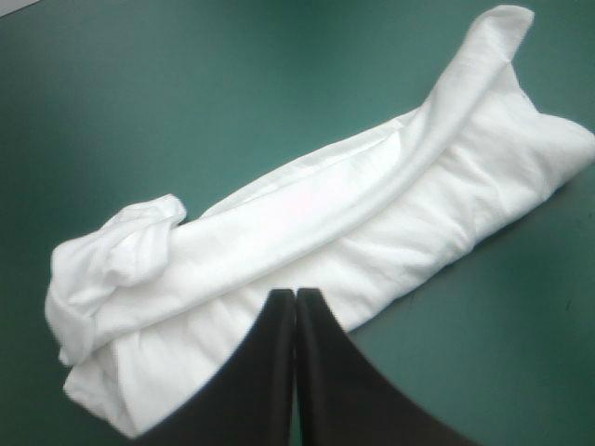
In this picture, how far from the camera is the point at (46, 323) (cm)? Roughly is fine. About 33cm.
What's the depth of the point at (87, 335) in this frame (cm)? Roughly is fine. About 31cm.
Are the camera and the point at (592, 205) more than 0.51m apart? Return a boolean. False
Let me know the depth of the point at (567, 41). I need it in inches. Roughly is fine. About 17in.
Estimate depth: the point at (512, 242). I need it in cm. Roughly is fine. About 35cm.
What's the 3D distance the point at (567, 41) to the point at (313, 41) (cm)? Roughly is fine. About 24cm.
